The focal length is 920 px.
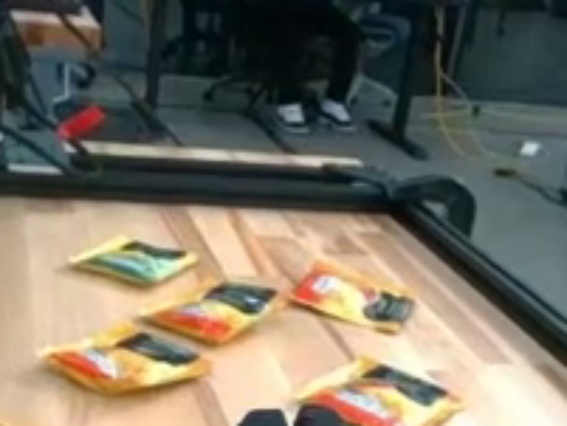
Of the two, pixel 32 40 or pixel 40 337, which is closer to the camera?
pixel 40 337

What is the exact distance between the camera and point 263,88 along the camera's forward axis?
4868 mm

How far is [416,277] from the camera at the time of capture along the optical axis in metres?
0.69

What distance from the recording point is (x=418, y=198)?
814 millimetres

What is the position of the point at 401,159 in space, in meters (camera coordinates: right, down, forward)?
(0.565, -0.252, 4.567)

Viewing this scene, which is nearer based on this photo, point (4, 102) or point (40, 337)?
point (40, 337)

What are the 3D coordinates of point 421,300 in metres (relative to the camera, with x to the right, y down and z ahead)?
(0.095, 0.061, 0.643)

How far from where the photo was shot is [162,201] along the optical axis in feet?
2.51

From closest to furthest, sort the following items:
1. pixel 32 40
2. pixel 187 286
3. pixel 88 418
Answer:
pixel 88 418, pixel 187 286, pixel 32 40

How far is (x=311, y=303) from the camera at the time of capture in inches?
23.60

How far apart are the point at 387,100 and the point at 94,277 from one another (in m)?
4.72

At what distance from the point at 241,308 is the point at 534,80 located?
4931 millimetres

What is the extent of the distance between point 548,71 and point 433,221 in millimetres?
4672

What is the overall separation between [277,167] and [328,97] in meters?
4.13

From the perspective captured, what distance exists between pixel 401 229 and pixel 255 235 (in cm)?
13.9

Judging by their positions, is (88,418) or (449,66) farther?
(449,66)

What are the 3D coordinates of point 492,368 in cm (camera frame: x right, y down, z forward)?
(12.4, 9.3, 55.5)

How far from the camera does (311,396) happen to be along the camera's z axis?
48.0 cm

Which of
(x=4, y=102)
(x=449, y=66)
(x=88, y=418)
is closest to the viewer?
(x=88, y=418)

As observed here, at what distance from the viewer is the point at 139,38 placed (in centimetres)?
471.2

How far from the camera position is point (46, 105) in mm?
815

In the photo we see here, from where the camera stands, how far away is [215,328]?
21.00 inches

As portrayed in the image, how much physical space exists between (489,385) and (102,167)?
399mm
